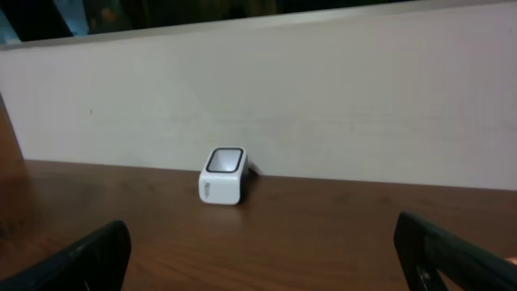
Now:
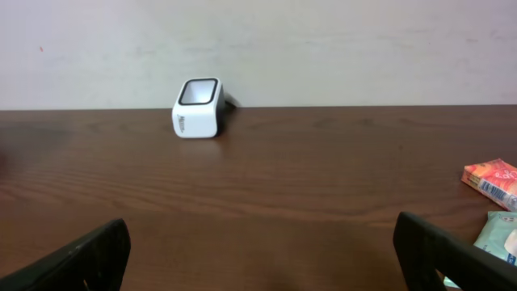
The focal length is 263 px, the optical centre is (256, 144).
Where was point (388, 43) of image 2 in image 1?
[404, 125]
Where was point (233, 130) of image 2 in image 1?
[255, 199]
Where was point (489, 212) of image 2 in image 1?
out of view
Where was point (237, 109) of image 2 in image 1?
[259, 177]
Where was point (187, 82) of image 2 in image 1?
[214, 150]
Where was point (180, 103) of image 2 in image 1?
[207, 169]
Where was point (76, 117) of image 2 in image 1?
[109, 173]
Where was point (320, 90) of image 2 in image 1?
[339, 164]
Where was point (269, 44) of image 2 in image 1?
[292, 120]
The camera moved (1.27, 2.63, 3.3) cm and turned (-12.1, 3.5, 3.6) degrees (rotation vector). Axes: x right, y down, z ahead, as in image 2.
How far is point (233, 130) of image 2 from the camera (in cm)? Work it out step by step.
Match in image 1: (255, 199)
Lens distortion: small
With the camera's turn undone = (255, 199) rotated by (12.1, -3.5, -3.6) degrees = (241, 143)
Disparity in y = 143 - 130 = 13 px
Pixels from centre = 143 - 144 = -1 px
Depth = (focal length * move down - pixels from centre * move ahead) / disparity = (263 * 2.63 - (-1) * 3.3) / 13 = (691.69 - (-3.3)) / 13 = 694.99 / 13 = 53.5 cm
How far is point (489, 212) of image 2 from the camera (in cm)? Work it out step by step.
Match in image 1: out of view, so can't triangulate
Estimated depth: about 30.1 cm
